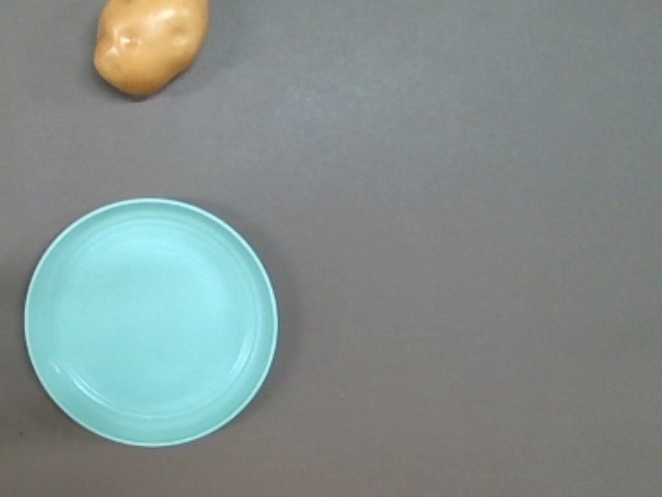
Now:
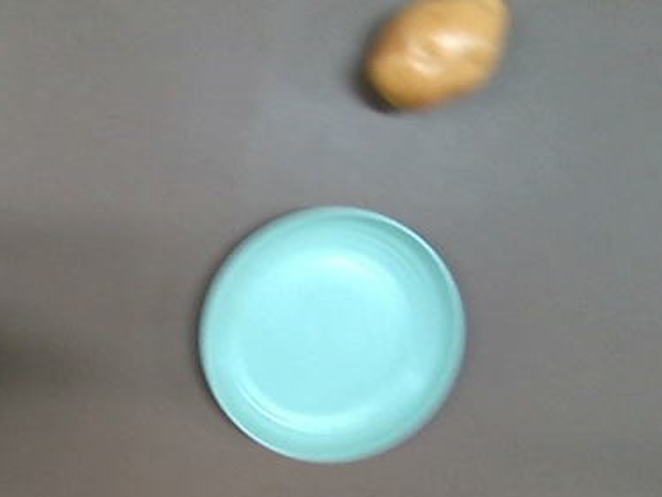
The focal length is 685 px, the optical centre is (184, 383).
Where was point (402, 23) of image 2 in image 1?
[104, 17]
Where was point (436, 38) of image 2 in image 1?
[135, 21]
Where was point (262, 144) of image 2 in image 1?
[33, 162]
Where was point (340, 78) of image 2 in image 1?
[84, 81]
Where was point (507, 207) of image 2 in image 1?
[284, 155]
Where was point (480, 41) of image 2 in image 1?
[178, 11]
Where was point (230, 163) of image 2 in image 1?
[10, 188]
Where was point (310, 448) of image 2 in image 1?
[170, 433]
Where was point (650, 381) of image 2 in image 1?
[487, 281]
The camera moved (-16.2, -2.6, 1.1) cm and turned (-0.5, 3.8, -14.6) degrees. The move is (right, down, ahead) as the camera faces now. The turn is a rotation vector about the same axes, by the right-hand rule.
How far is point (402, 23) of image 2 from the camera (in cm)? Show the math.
Same point in image 1: (104, 17)
Lens distortion: small
Corrected for the turn = (104, 17) rotated by (0.5, -3.8, 14.6) degrees = (155, -7)
Disparity in x = 155 - 402 = -247 px
Pixels from centre = 155 - 184 = -29 px
Depth = (focal length * move right - pixels from centre * move ahead) / disparity = (685 * (-16.2) - (-29) * 1.1) / (-247) = (-11097 - (-31.9)) / (-247) = -11065.1 / (-247) = 44.8 cm
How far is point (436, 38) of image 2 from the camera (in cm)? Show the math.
Same point in image 1: (135, 21)
Lens distortion: small
Corrected for the turn = (135, 21) rotated by (0.5, -3.8, 14.6) degrees = (184, 6)
Disparity in x = 184 - 436 = -252 px
Pixels from centre = 184 - 184 = 0 px
Depth = (focal length * move right - pixels from centre * move ahead) / disparity = (685 * (-16.2) - 0 * 1.1) / (-252) = (-11097 - 0) / (-252) = -11097 / (-252) = 44.0 cm
